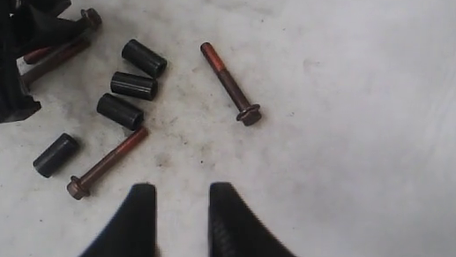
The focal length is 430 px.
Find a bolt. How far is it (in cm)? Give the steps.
Location: (78, 188)
Endpoints: (71, 195), (135, 131)
Apparent size = √((135 − 71)² + (195 − 131)²) = 91 px
Physical size ≈ 6.8 cm
Distance = focal length × physical size / apparent size = 430 × 6.8 / 91 = 32.1 cm
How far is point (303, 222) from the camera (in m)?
0.31
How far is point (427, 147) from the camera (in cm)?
30.8
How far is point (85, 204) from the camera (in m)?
0.34
